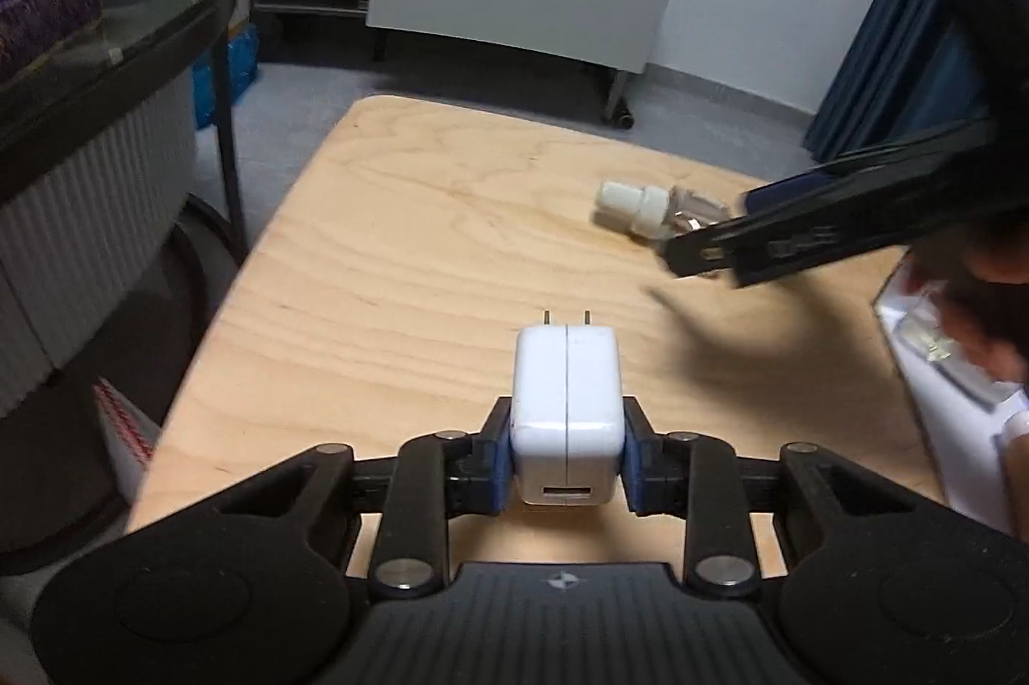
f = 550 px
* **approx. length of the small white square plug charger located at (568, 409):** 4.8 centimetres
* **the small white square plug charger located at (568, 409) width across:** 2.6 centimetres
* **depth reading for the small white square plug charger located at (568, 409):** 12.4 centimetres
